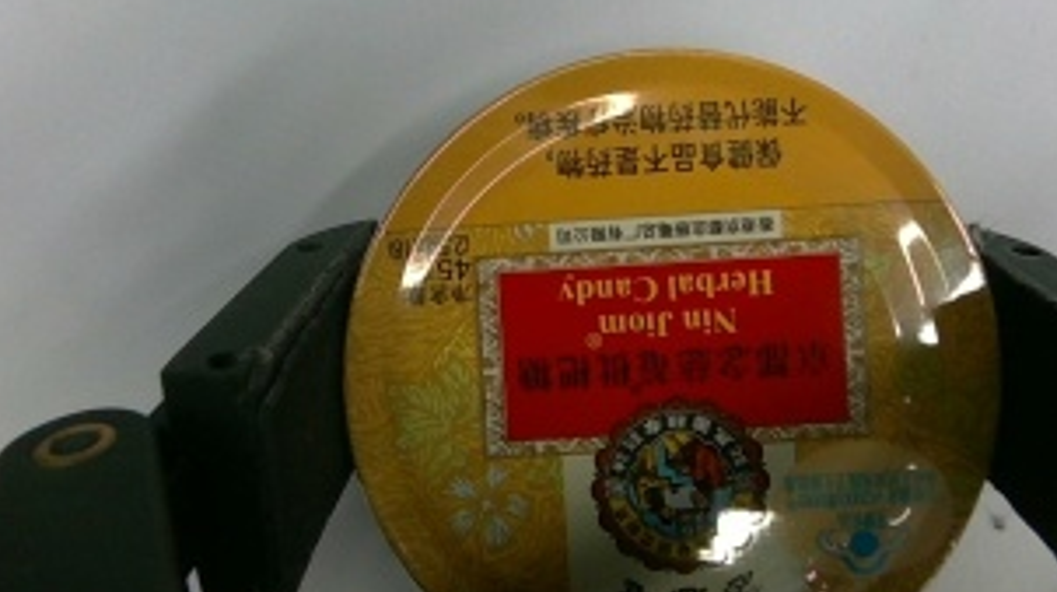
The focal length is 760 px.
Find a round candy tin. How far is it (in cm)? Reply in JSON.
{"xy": [673, 376], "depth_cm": 8.3}
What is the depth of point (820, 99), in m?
0.072
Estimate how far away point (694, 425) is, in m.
0.078
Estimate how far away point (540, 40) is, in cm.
10.6
